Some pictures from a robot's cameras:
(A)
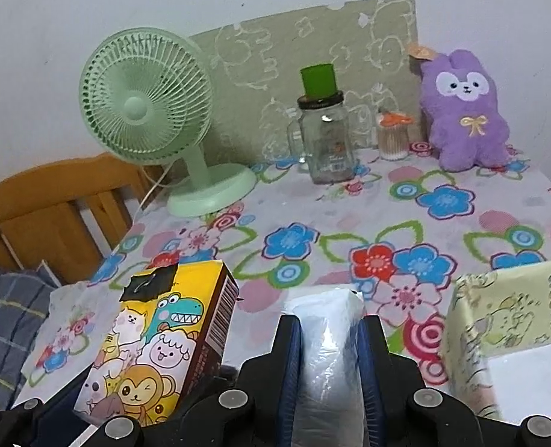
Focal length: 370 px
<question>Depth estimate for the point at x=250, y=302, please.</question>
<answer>About 40.0 centimetres.</answer>
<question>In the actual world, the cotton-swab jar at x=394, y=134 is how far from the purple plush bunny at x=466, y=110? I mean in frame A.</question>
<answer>They're about 13.0 centimetres apart.</answer>
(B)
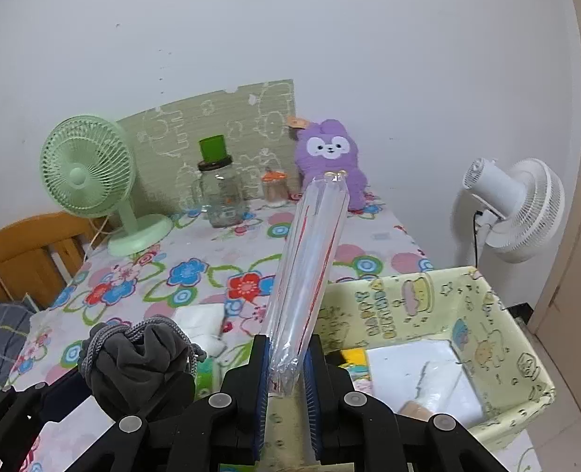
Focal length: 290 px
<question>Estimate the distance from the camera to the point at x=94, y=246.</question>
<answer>Estimated at 67.8 centimetres.</answer>
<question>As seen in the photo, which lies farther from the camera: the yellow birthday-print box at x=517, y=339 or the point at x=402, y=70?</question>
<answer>The point at x=402, y=70 is the farther one.</answer>
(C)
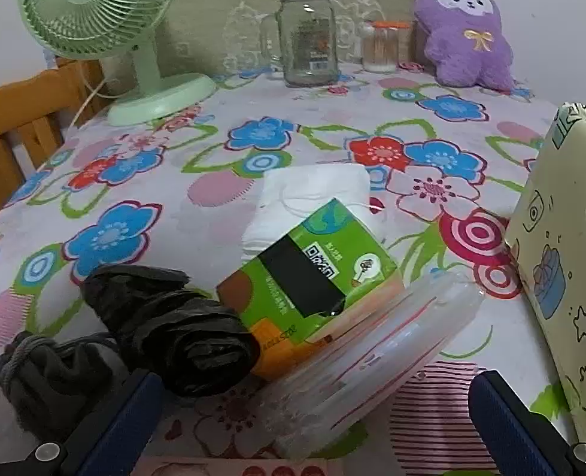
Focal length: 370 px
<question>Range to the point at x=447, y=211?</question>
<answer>Somewhere near 23.1 centimetres.</answer>
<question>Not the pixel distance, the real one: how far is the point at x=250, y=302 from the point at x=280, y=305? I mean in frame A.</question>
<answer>My estimate is 3.6 centimetres.</answer>
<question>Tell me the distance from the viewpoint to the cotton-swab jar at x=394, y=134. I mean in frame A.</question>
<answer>Its depth is about 58.8 centimetres.</answer>
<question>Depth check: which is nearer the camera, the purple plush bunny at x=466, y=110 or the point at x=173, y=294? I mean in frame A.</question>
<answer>The point at x=173, y=294, I think.</answer>
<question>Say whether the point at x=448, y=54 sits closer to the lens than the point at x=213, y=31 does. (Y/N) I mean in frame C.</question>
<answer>Y</answer>
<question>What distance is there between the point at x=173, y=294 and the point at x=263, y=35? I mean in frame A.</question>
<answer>Looks like 60.1 centimetres.</answer>
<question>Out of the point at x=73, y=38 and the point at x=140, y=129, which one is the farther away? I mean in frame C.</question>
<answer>The point at x=140, y=129, it's more distant.</answer>
